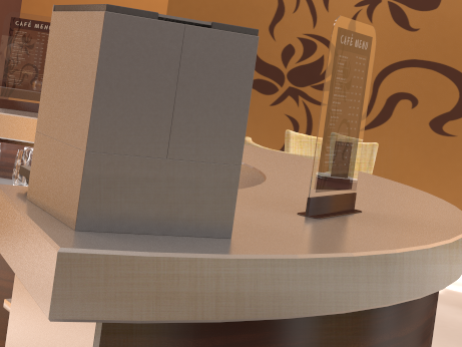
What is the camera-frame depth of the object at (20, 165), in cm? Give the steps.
Edges: (25, 147), (18, 185)
Real size parallel to the image plane ~ 15.4 cm
Size in pixels = sqrt((25 - 18)**2 + (185 - 147)**2) = 39 px
Focal length ~ 890 px
Distance from the camera = focal length * real size / size in pixels = 890 * 15.4 / 39 = 351.4 cm
